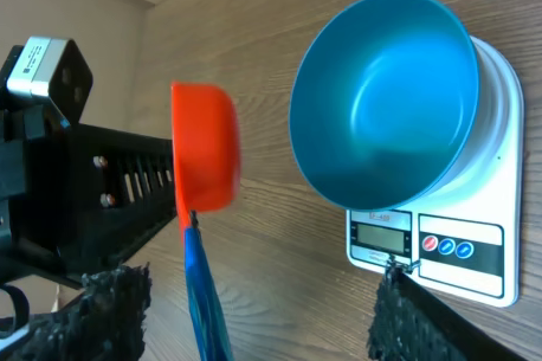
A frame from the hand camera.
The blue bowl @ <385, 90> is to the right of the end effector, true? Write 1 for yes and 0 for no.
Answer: 1
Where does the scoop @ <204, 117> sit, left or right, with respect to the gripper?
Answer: left
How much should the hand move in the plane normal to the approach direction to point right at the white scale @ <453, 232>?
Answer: 5.9 inches right, then 4.7 inches down
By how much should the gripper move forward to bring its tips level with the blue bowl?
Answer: 10.6 inches
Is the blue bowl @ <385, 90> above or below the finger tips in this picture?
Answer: above
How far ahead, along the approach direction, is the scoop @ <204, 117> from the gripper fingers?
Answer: 3.3 inches
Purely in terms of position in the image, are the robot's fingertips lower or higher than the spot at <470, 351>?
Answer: higher
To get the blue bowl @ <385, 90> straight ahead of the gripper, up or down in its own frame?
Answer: down
